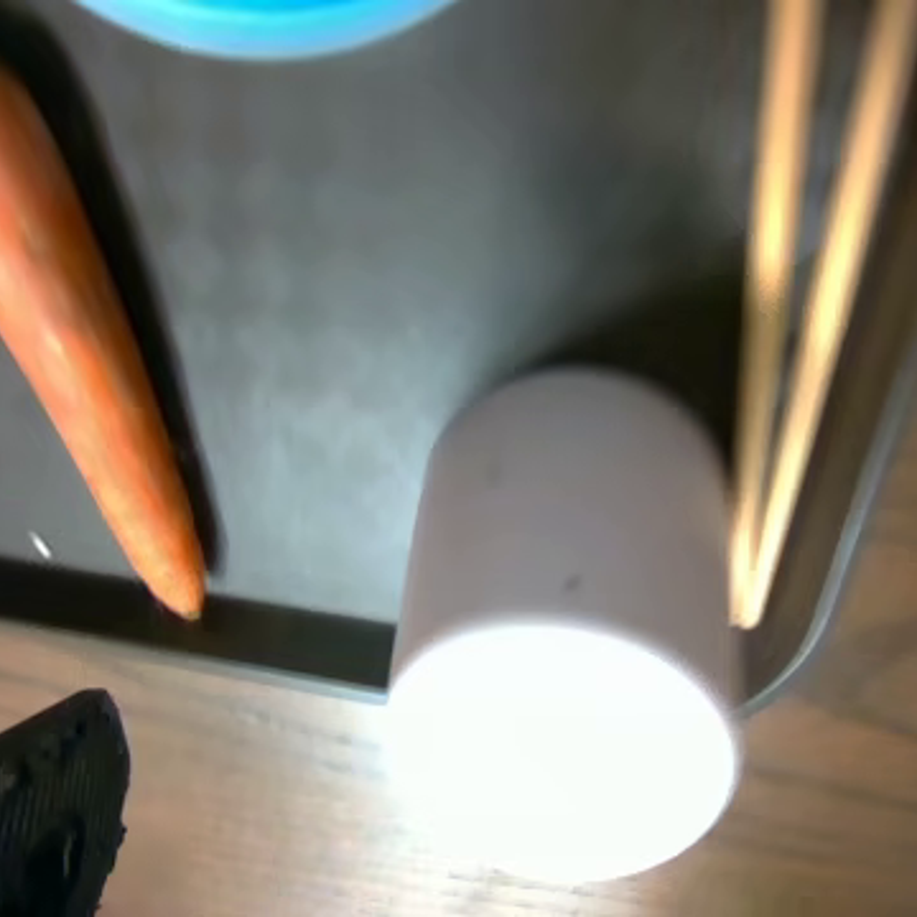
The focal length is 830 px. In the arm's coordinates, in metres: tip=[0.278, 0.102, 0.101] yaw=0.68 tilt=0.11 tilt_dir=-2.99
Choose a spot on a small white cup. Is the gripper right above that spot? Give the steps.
Small white cup: pixel (561, 671)
Going straight down, the gripper lands at: (525, 626)
Gap right in the image: about 0.005 m
Gap up in the image: about -0.007 m
Image right, in the arm's axes = (cos(yaw), sin(yaw)) = (cos(0.68), sin(0.68)) = (0.778, 0.629)
Image up, in the arm's axes = (-sin(yaw), cos(yaw)) = (-0.629, 0.778)
Move = gap right * image right + gap up * image up = 0.005 * (0.778, 0.629) + (-0.007) * (-0.629, 0.778) = (0.008, -0.002) m
Goal = tip + move = (0.278, 0.102) + (0.008, -0.002) = (0.286, 0.100) m
Length of the move = sqrt(0.008^2 + (-0.002)^2) = 0.008 m
Lined up (within 0.02 m)? 0.008 < 0.02, so yes
